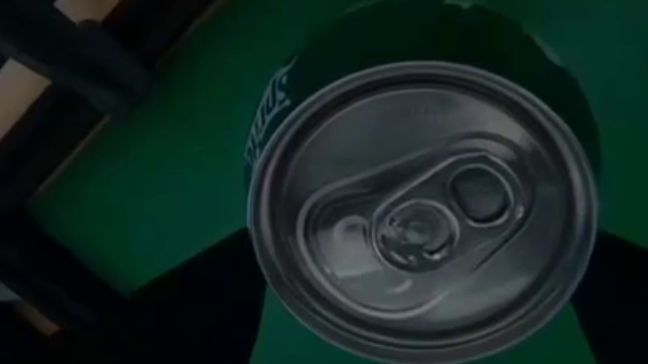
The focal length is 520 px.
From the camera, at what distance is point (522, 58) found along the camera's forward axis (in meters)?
0.081

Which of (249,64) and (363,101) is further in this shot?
(249,64)

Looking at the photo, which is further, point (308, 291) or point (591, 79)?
point (591, 79)

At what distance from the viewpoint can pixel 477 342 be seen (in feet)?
0.302

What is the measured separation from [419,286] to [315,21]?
0.431 ft

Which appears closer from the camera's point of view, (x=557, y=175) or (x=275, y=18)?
(x=557, y=175)

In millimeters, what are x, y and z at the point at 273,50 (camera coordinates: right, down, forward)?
(-19, -51, 201)

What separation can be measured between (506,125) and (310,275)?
0.042 m

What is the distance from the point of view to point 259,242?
0.092 meters

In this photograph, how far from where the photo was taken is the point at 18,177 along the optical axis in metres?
0.225

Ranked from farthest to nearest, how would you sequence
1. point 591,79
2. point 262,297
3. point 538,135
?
point 591,79
point 262,297
point 538,135

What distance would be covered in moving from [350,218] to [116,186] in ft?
0.584

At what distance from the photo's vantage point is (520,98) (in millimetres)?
77

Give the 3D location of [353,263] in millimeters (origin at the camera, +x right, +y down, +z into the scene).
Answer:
(5, 14, 91)

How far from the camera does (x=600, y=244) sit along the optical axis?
88 mm

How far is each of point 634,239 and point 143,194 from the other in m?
0.214

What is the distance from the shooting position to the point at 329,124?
0.274 ft

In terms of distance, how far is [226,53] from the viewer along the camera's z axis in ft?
0.670

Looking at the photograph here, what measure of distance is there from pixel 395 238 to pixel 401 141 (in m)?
0.017

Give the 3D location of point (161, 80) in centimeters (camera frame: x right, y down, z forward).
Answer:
(-6.5, -4.1, 21.3)

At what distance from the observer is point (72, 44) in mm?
175

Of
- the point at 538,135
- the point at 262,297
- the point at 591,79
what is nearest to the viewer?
the point at 538,135
